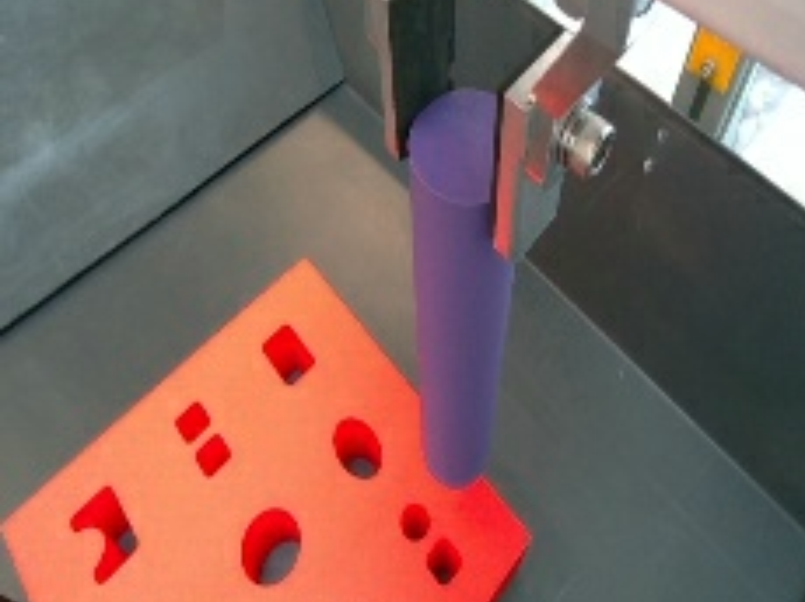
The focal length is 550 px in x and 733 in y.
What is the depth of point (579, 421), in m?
0.42
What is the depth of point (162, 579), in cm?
31.5
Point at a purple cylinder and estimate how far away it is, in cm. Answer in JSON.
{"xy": [463, 285], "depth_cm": 16.5}
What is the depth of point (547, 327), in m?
0.46
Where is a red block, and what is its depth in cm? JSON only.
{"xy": [264, 544], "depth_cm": 35.0}
